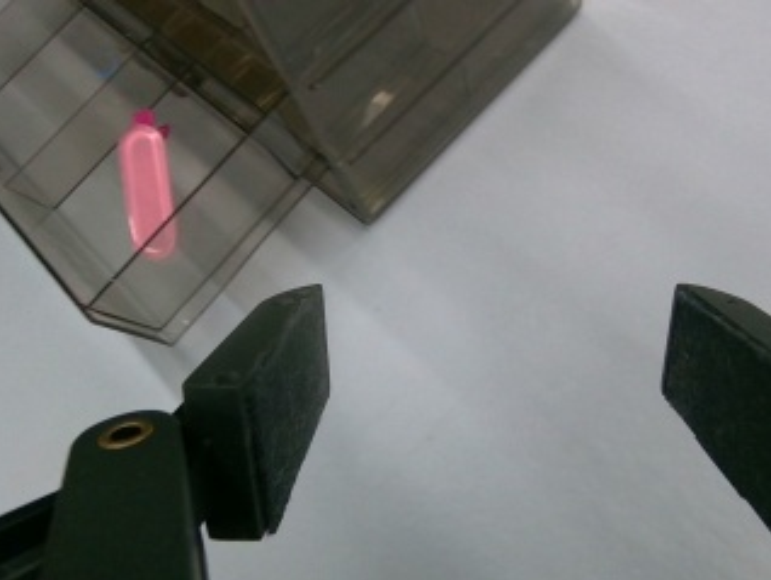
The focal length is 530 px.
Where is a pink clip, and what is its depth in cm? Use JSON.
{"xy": [144, 139], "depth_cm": 17.5}
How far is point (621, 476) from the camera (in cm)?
15.7
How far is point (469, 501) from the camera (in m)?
0.161
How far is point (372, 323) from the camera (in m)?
0.187
